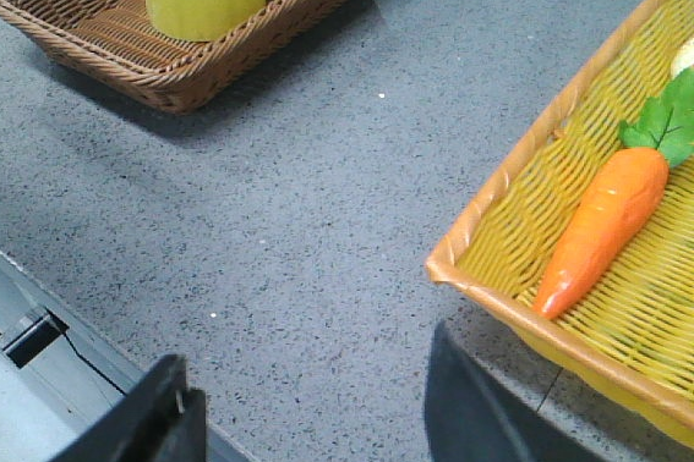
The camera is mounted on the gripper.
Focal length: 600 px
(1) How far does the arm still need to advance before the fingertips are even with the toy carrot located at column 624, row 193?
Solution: 0.242 meters
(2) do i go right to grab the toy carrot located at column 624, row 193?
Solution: yes
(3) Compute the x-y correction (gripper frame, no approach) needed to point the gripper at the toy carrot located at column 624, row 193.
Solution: right: 0.185 meters, down: 0.034 meters
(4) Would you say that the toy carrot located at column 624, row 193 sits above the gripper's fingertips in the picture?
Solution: yes
